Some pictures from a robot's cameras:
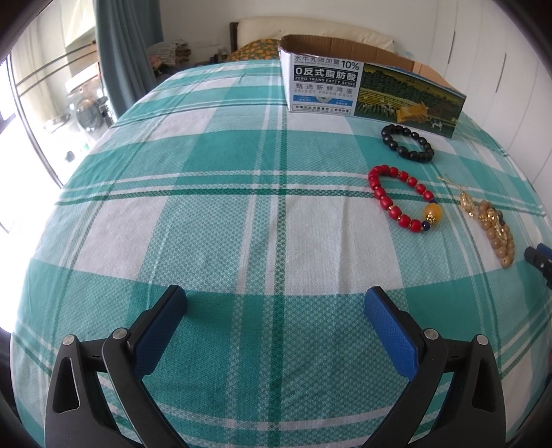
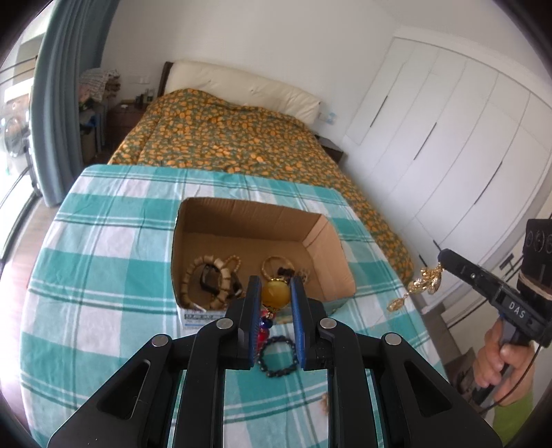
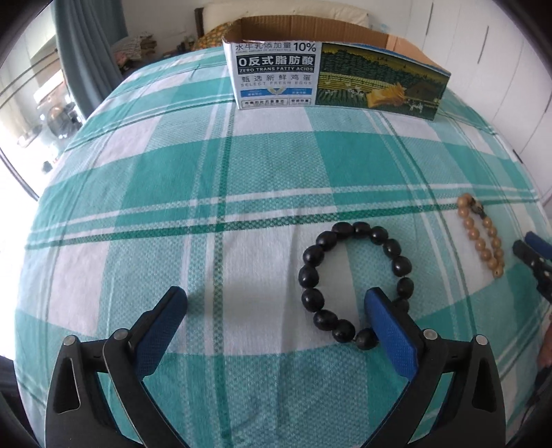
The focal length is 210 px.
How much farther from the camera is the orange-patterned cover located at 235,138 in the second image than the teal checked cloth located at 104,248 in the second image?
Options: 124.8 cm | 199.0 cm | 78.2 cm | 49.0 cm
124.8 cm

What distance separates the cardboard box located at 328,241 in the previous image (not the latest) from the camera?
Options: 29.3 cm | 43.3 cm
43.3 cm

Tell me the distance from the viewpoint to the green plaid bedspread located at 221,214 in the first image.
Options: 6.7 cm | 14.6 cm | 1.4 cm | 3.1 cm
14.6 cm

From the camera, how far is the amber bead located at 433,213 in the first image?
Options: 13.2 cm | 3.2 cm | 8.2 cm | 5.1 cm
13.2 cm

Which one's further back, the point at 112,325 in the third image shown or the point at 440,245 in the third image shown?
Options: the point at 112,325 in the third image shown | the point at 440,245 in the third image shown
the point at 440,245 in the third image shown

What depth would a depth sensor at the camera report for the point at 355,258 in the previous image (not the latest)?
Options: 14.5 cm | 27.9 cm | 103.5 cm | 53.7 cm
53.7 cm

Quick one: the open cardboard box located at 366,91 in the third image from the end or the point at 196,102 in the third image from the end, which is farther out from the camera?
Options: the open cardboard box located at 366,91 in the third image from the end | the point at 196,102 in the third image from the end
the point at 196,102 in the third image from the end

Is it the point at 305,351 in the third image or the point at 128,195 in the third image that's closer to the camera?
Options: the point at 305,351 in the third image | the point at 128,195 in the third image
the point at 305,351 in the third image

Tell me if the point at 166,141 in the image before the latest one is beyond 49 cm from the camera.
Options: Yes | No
Yes

